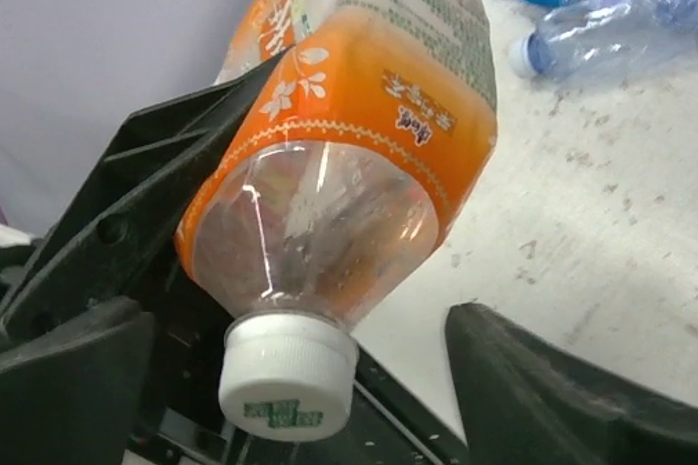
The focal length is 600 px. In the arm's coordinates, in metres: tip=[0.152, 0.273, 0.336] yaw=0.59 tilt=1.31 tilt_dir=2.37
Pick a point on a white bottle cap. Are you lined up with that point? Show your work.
White bottle cap: at (289, 360)
Spot straight below the gripper: (611, 403)
Offset right in the picture ≈ 0.010 m (as if seen from straight overhead; perspective puts the point's pixel left of the landing spot)
Offset up in the picture ≈ -0.015 m (as if seen from straight overhead; perspective puts the point's pixel above the landing spot)
Picture right, in the arm's axes = (cos(yaw), sin(yaw)) = (cos(0.59), sin(0.59)) = (0.831, 0.556)
Picture up, in the arm's axes = (-sin(yaw), cos(yaw)) = (-0.556, 0.831)
Move = offset right · picture right + offset up · picture up = 0.010 · (0.831, 0.556) + (-0.015) · (-0.556, 0.831) = (0.017, -0.007) m
Goal = tip + move = (0.152, 0.273) + (0.017, -0.007) = (0.169, 0.266) m
Length of the move = √(0.017² + (-0.007)²) = 0.018 m
Lined up (within 0.02 m)? 0.018 < 0.02, so yes
